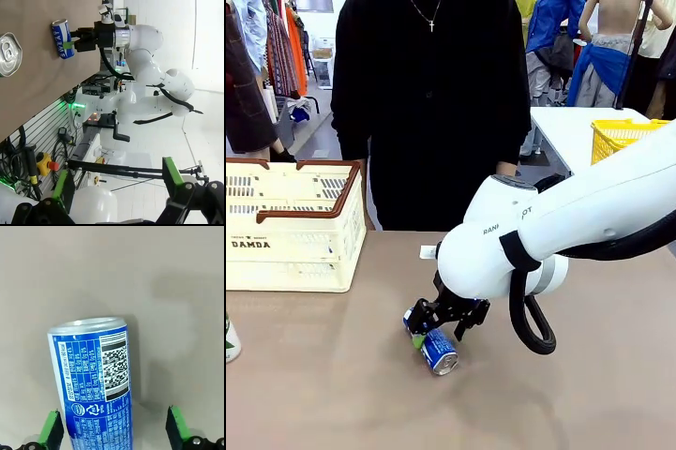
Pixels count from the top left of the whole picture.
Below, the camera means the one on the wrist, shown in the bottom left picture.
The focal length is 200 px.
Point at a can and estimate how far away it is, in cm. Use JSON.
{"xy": [95, 404], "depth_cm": 12.4}
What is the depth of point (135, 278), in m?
0.137
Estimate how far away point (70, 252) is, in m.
0.146
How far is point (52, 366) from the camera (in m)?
0.187
